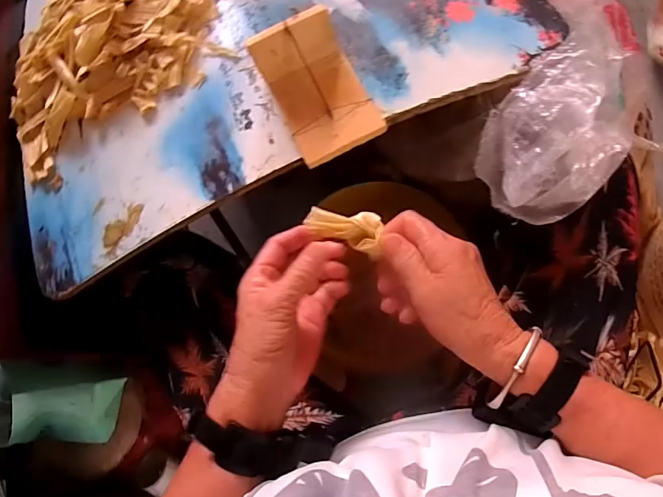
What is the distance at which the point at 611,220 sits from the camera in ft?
1.245

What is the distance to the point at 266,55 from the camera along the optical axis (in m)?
0.378

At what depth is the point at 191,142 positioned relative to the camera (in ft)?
1.397

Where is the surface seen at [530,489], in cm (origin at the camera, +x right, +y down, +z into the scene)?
(10.7, 12.9, 21.3)

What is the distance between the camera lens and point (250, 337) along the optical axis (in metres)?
0.329

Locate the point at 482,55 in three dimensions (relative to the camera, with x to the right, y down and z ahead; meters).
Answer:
(0.132, -0.185, 0.394)

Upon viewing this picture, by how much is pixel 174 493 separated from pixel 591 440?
30.7cm

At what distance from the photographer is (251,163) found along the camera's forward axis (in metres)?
0.405

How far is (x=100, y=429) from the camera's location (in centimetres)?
69.5

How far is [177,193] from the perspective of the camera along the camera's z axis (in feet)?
1.351

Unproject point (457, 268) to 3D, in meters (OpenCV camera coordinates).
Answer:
(0.087, 0.013, 0.317)

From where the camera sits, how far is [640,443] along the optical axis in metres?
0.248

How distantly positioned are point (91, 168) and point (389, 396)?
1.978 ft

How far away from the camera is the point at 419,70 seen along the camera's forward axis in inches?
15.77
